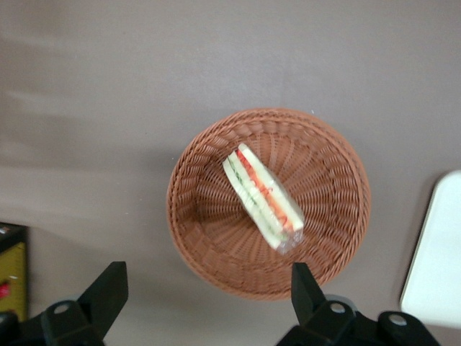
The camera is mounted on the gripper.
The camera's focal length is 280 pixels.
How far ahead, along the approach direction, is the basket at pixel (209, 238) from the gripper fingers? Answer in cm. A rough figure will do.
The approach depth from the fingertips to the basket at pixel (209, 238) is about 28 cm.
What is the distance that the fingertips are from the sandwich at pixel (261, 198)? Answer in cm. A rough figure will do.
The distance separating the sandwich at pixel (261, 198) from the fingertips is 20 cm.
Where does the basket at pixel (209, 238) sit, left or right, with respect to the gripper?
From the hand's current position, the basket at pixel (209, 238) is to the left.
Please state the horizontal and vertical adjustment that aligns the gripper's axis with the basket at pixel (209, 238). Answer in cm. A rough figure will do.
To line the gripper up with the basket at pixel (209, 238) in its own frame, it should move 2 cm left and 10 cm down.
